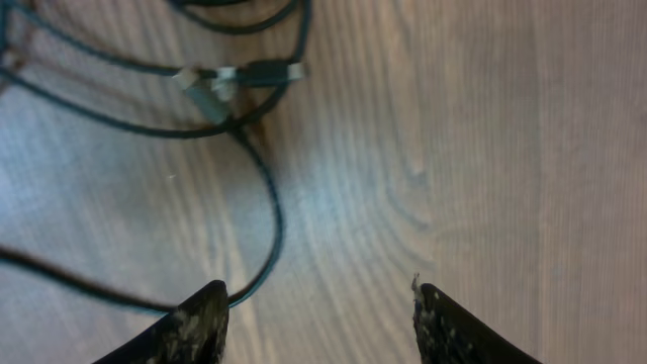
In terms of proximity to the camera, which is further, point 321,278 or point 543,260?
point 543,260

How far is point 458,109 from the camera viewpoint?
205mm

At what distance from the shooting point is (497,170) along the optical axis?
22.4 cm

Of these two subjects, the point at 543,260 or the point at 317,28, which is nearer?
the point at 317,28

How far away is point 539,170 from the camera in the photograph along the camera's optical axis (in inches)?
9.17

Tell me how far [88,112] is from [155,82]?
35mm

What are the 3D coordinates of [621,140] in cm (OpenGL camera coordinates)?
(22.3, 3.2, -24.5)

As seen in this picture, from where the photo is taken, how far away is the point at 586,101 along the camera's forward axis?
0.228 metres

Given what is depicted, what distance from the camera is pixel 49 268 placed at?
0.171 m

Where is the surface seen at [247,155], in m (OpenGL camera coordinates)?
(-0.043, 0.015, -0.181)

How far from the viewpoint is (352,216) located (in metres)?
0.206

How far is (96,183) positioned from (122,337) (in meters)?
0.094

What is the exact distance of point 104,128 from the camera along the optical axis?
6.34 inches

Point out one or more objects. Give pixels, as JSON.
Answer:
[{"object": "cables", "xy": [278, 219]}]

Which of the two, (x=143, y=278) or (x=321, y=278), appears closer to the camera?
(x=143, y=278)

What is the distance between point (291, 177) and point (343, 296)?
0.090m

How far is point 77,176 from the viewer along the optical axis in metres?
0.163

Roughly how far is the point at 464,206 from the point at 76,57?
0.775 feet
